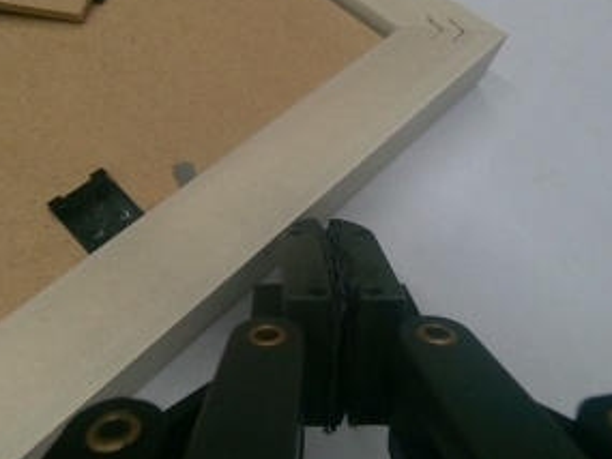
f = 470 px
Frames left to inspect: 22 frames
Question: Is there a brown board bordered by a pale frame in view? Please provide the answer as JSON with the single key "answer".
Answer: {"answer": "yes"}

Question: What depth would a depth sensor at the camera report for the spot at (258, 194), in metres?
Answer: ~0.097 m.

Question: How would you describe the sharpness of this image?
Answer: The image is somewhat soft and lacks fine detail.

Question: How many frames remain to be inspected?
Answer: There are 22 frames left to inspect.

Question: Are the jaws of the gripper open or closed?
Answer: The gripper is closed, with its two jaws brought together.

